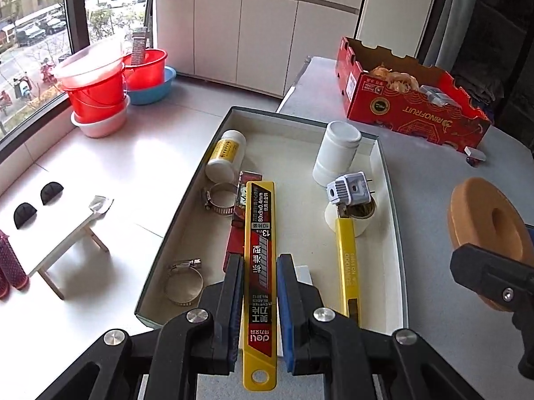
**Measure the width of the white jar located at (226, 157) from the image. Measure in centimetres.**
Around 3.3 centimetres, I'd say.

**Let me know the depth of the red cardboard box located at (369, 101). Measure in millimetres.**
I'd estimate 399 millimetres.

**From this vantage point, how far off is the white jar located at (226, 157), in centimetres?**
Close to 27.7 centimetres.

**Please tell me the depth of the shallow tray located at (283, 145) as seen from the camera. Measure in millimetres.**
Roughly 354 millimetres.

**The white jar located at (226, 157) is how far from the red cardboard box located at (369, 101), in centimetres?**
It comes to 27.1 centimetres.

